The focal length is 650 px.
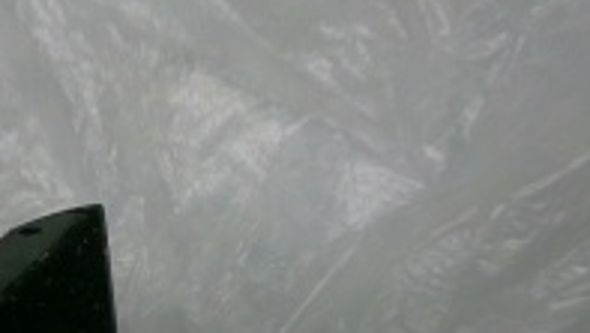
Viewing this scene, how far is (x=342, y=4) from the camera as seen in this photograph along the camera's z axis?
13.7 cm

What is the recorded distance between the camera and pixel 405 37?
13.2 centimetres

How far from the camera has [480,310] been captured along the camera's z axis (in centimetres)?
11.0

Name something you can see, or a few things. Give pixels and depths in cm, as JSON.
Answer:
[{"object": "bag", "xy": [309, 160], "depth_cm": 12.4}]

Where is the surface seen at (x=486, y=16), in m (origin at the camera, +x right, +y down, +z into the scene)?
(0.040, -0.031, 0.132)

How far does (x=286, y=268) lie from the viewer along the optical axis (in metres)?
0.117

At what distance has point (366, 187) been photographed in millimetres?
122

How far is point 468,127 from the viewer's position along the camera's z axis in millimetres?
123

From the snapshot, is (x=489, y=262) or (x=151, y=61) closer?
(x=489, y=262)

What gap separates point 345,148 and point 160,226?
0.037 meters

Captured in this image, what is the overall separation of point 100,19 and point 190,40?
2.0cm

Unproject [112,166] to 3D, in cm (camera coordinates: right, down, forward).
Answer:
(-3.4, 0.0, 12.6)

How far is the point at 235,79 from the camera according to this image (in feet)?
0.433

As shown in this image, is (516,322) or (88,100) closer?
(516,322)

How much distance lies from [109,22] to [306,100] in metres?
0.045

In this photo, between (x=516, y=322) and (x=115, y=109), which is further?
(x=115, y=109)

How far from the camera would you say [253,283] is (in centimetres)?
11.7
